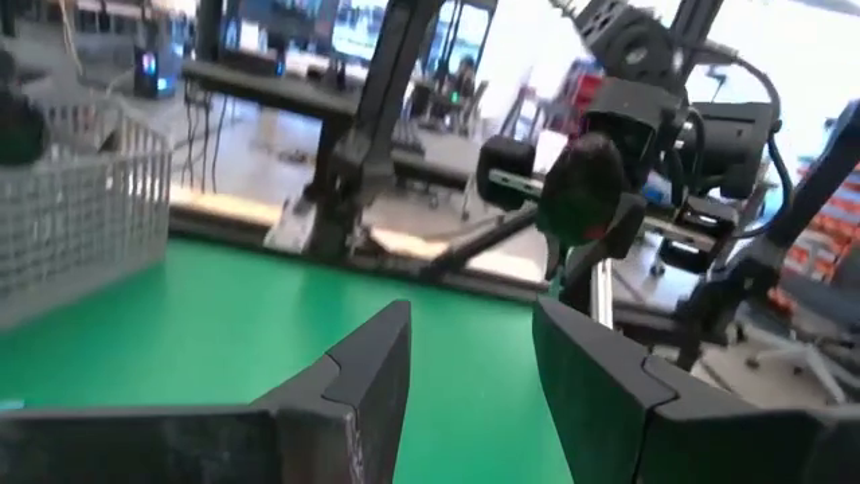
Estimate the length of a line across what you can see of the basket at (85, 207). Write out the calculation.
True size ≈ 19.2 cm
Edge pixels: (85, 104), (85, 293)
Apparent size = 293 − 104 = 189 px
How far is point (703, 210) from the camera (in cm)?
29.6
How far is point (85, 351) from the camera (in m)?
0.35
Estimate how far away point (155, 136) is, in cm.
46.2
